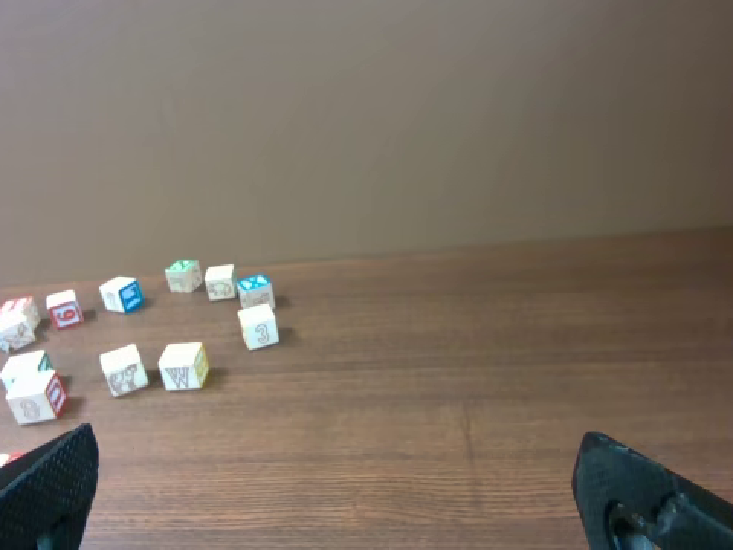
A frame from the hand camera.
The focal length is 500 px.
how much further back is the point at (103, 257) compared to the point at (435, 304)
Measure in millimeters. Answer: 113 millimetres
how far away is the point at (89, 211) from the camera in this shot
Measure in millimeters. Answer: 603 millimetres
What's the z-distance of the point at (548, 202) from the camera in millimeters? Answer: 613 millimetres
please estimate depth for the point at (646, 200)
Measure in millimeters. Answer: 613 millimetres
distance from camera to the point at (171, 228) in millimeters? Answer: 616 millimetres
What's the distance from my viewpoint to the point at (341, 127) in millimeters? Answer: 569 millimetres
